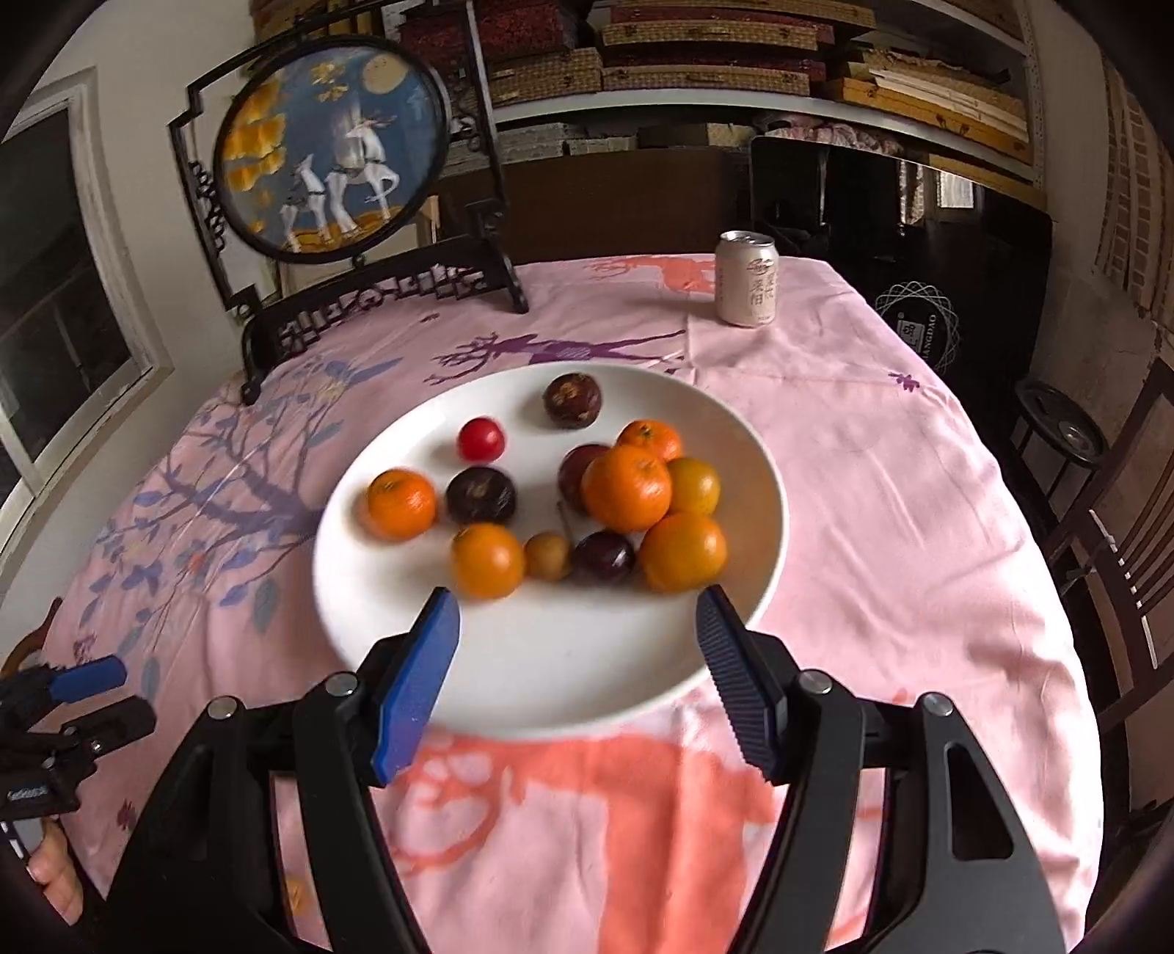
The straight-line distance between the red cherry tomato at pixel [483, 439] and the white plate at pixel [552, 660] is 146 millimetres.
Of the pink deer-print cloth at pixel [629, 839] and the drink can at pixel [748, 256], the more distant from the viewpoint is the drink can.
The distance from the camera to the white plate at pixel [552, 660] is 192 millimetres.
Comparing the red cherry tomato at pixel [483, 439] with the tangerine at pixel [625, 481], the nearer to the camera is the tangerine.
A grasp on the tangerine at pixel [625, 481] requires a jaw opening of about 40 millimetres.
